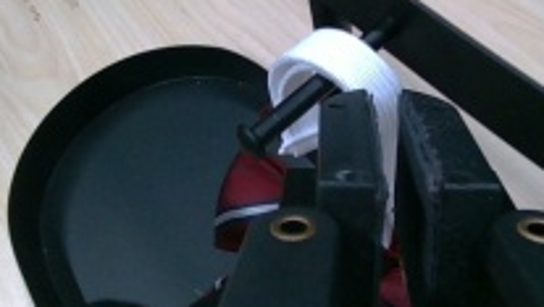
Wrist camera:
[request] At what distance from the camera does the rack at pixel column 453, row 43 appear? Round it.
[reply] 0.11 m, roughly.
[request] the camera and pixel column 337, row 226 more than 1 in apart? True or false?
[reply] true
